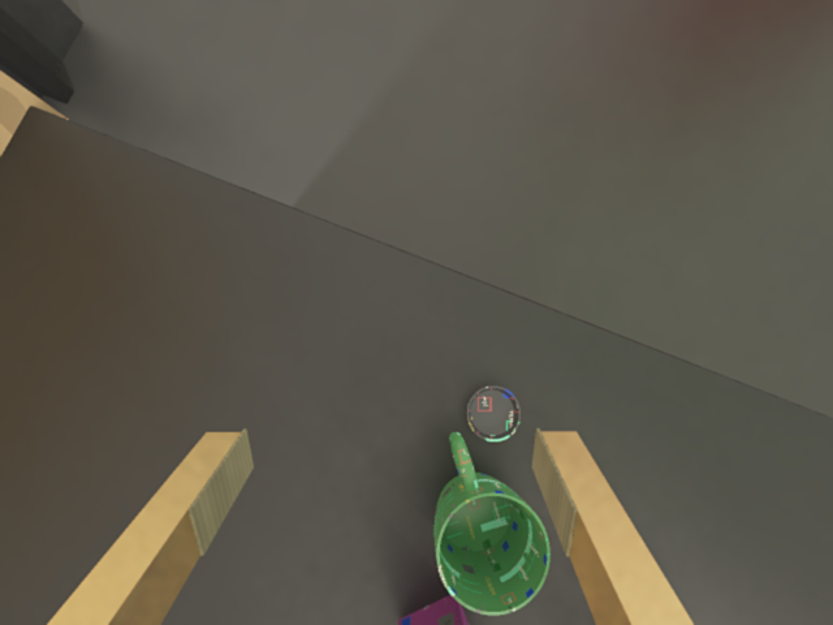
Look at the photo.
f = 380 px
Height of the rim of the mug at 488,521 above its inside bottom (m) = 0.07
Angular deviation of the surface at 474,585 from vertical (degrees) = 3
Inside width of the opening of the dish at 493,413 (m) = 0.05
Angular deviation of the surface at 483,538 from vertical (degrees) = 90
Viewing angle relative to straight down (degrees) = 7
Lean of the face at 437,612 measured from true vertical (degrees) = 0
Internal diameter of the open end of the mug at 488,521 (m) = 0.08
